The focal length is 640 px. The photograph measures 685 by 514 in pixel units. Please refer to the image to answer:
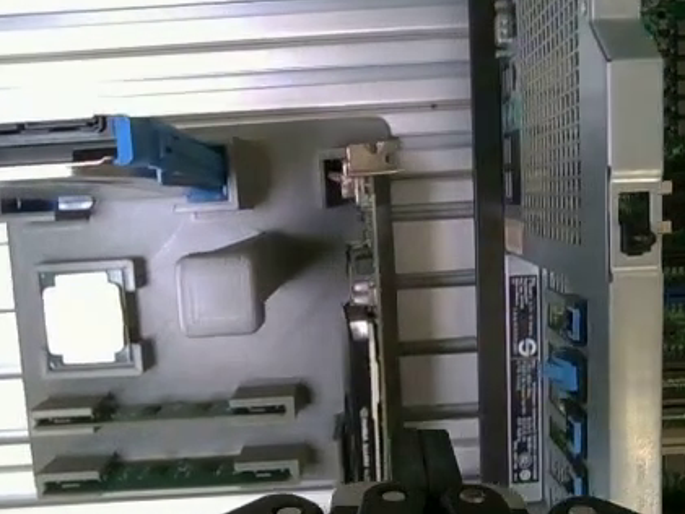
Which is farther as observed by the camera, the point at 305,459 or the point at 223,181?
the point at 305,459

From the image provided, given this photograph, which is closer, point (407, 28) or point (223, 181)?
point (223, 181)

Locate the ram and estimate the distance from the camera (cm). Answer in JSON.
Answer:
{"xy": [168, 472], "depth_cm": 36.6}

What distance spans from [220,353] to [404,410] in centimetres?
11.1

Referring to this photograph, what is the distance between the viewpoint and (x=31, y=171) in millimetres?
218

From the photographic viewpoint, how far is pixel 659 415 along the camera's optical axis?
0.20m

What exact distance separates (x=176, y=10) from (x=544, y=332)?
0.27 metres

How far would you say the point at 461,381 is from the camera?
0.37 meters

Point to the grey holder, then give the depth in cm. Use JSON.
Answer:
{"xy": [259, 205], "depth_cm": 36.2}

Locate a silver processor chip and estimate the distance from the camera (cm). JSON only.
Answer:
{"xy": [88, 314], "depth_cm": 35.8}

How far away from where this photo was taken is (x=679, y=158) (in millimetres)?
335

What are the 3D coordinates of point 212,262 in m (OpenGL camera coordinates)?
(-0.046, -0.002, -0.227)

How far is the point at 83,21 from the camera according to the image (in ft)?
1.20

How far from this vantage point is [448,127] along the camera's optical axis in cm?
35.9

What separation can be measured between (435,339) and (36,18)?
292 mm

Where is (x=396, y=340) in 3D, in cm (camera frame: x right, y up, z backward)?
(3.1, -4.9, -37.1)

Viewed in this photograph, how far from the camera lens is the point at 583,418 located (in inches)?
8.74

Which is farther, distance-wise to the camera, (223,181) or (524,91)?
(223,181)

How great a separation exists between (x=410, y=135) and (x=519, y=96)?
0.244 feet

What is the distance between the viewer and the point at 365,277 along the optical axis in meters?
0.30
